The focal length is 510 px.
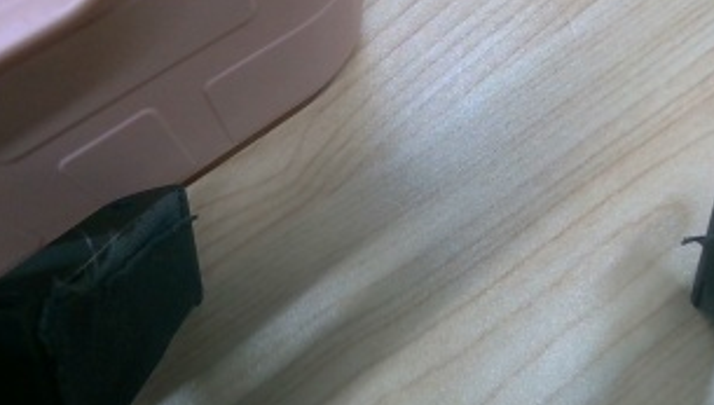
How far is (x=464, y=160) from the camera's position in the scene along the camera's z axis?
104 mm

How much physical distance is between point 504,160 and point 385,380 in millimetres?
50

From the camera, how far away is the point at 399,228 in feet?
0.325

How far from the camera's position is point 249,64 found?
3.54 inches

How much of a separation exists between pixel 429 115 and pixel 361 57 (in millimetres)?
22

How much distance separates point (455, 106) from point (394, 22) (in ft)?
0.090

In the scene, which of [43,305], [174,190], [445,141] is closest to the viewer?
[43,305]

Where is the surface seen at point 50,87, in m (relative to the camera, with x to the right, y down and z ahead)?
(-0.038, -0.014, 0.068)

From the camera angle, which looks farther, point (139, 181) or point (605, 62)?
point (605, 62)

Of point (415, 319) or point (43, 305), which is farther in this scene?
point (415, 319)

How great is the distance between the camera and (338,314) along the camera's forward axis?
0.093 meters

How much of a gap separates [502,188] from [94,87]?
0.072 meters

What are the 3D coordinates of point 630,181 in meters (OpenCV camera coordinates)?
(0.056, -0.004, 0.098)

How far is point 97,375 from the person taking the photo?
0.064m

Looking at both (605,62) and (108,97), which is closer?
(108,97)

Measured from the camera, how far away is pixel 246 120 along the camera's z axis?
102mm

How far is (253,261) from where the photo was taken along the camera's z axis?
0.099 meters

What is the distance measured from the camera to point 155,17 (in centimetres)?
7.0

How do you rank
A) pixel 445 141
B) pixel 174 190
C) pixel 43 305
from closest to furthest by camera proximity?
pixel 43 305
pixel 174 190
pixel 445 141

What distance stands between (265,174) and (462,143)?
1.62 inches

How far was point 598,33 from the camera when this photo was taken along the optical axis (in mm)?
114

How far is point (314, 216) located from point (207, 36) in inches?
1.52

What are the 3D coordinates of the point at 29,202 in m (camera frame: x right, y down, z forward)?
(-0.044, 0.000, 0.073)
